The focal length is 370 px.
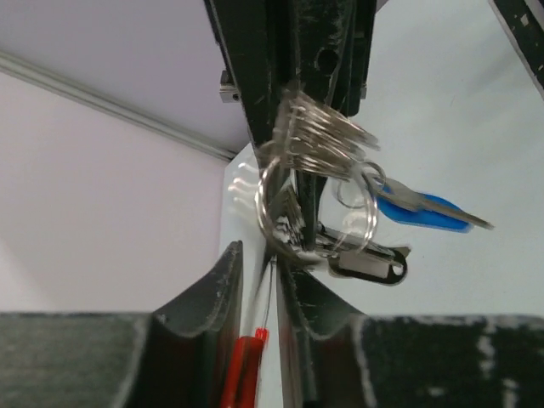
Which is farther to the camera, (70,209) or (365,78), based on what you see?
(70,209)

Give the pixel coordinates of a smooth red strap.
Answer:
(240,378)

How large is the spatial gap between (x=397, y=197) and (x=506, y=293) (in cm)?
28.2

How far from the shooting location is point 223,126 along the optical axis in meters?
0.98

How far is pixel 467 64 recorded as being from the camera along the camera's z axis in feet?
1.52

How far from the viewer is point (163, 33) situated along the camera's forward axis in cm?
74.6

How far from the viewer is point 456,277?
38.9 centimetres

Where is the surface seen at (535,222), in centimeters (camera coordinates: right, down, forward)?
(24.6, 1.7, 34.4)

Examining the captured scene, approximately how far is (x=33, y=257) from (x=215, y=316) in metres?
0.74

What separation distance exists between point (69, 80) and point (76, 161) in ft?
0.67

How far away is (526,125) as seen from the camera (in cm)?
37.9

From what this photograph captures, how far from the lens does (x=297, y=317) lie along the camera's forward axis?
7.6 cm

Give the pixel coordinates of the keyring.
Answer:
[313, 137]

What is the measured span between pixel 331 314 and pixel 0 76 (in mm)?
979

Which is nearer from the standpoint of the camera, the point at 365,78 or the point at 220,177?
the point at 365,78

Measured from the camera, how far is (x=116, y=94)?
0.88 metres

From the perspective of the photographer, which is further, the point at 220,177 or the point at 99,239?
the point at 220,177

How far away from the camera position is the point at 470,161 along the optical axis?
418 millimetres

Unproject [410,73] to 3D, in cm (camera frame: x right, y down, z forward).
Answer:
(20.3, -19.2, 54.0)
